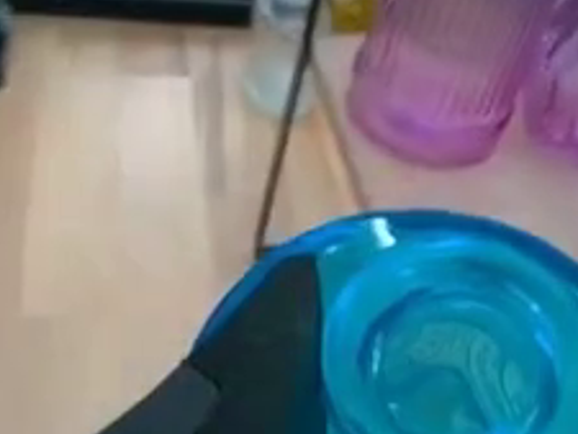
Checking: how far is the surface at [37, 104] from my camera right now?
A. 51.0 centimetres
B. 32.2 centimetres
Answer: A
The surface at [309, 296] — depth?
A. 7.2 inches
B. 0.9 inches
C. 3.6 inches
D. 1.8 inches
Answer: C
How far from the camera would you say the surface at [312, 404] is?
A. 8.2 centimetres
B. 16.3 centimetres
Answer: A
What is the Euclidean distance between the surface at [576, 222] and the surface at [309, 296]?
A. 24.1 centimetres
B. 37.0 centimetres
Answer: A
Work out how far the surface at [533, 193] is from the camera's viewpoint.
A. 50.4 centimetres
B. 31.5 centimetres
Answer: B
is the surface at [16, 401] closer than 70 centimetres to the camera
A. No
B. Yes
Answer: B
